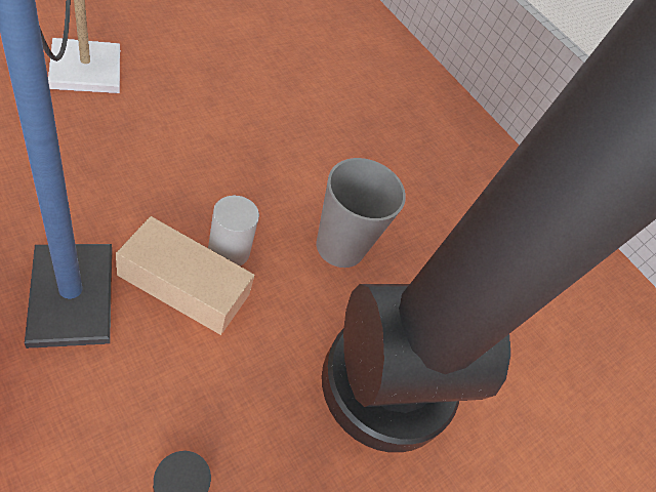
### What depth would a depth sensor at the camera report for the point at column 363, row 357? Round it.
~54 centimeters

### quick q: the box seen at column 183, row 274 under 100 centimeters from the cam?
yes

### Does the cup seen at column 362, row 198 fall at a range of less than 100 centimeters from the camera?
yes

### how far away is the cylinder seen at column 234, row 228 from the camera in this shot
Round it.
~62 centimeters

### depth from camera for the point at column 118, row 468
Round it.
~53 centimeters

### The point at column 285, row 212 closer than 100 centimeters to the lens?
yes

### In this picture, how far from the camera is the point at column 438, row 419? Round it.
~60 centimeters

